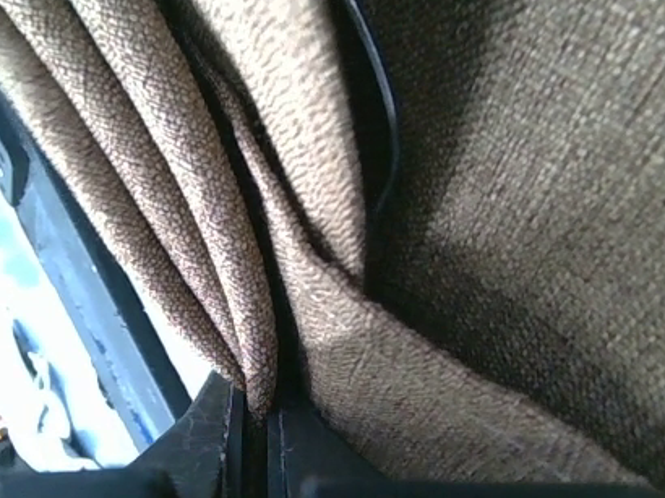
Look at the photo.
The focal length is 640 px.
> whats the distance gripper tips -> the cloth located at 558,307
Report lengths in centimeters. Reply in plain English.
Measured from the fingertips, the cloth located at 558,307 is 8.3 cm away.
